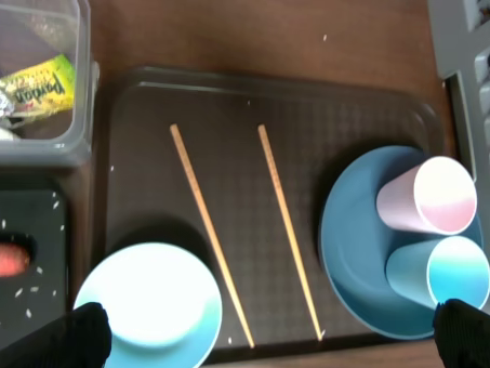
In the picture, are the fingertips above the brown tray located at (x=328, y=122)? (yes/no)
No.
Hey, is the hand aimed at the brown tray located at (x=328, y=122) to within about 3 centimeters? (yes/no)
No.
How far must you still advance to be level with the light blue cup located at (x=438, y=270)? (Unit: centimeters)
Approx. 22.9 centimeters.
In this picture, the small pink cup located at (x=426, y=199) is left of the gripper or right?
Right.
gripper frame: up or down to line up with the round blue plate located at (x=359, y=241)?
Down.
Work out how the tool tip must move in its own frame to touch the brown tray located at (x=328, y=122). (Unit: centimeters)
Right 6.9 centimeters; down 3.4 centimeters; forward 34.1 centimeters.
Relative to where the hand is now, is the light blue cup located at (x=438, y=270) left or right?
Right.
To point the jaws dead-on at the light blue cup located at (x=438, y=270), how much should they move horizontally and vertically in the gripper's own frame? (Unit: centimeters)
Right 18.0 centimeters; down 16.3 centimeters.
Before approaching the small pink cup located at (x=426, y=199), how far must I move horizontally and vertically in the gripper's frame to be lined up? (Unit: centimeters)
Right 16.3 centimeters; down 9.2 centimeters.
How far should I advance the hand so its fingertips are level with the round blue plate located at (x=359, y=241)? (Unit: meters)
Approx. 0.267 meters.
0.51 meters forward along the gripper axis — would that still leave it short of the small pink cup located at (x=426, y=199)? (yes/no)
No.
